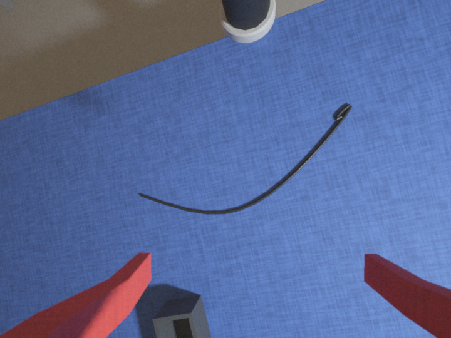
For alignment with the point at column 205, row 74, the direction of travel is left.
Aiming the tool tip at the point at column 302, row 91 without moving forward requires 11 centimeters to the right and 17 centimeters up.
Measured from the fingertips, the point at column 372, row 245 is 30 centimeters away.
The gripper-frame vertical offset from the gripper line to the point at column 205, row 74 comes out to 21 centimeters up.
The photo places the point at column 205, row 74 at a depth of 38 centimeters.
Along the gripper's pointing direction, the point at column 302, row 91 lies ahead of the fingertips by 24 centimeters.
